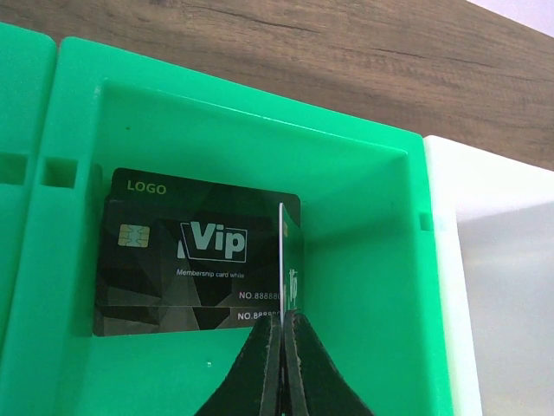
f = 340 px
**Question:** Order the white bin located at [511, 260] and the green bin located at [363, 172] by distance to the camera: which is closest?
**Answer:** The green bin, by the look of it.

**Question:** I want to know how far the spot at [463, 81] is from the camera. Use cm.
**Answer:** That's 29.1 centimetres.

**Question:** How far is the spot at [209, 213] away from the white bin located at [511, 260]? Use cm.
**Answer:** Just about 17.9 centimetres.

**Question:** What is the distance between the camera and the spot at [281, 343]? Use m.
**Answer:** Close to 0.080 metres.

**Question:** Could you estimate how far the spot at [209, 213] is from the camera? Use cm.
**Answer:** About 14.9 centimetres.

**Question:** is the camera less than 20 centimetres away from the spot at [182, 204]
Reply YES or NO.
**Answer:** YES.

